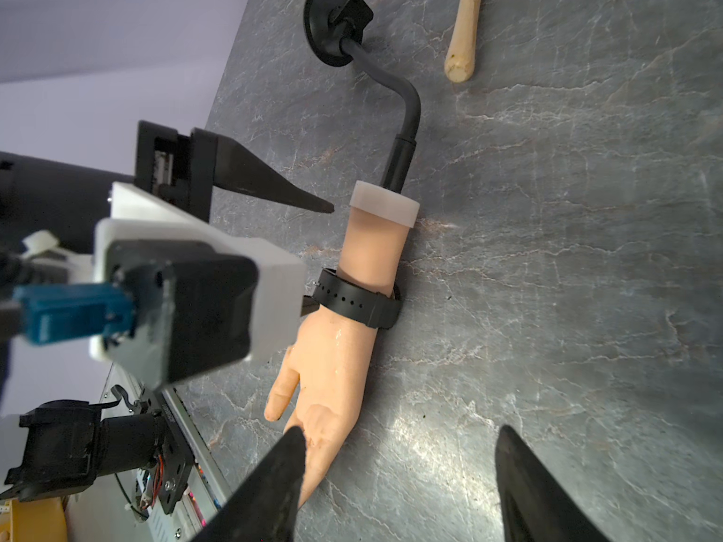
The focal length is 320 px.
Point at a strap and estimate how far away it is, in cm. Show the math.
Pixel: (361, 305)
Opposite edges: (314, 289), (399, 310)
Apparent size = sqrt((399 - 314)^2 + (310 - 289)^2) = 88 px
Real size ≈ 6.2 cm
Distance = focal length * real size / apparent size = 320 * 6.2 / 88 = 22.5 cm
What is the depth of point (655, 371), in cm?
14.7
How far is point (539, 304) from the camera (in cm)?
18.2
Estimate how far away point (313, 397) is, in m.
0.222
